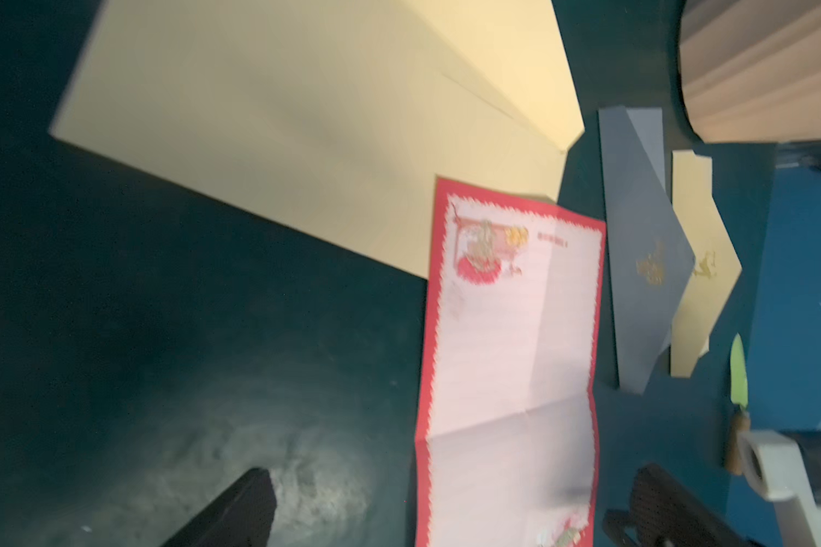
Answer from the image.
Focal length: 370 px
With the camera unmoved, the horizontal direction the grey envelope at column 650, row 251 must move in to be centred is left.
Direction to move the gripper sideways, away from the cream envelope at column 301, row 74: right.
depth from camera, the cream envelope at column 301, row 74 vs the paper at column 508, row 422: closer
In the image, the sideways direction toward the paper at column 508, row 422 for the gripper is right.
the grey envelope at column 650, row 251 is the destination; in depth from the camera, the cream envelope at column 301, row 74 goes farther
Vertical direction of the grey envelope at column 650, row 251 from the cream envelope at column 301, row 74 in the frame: down
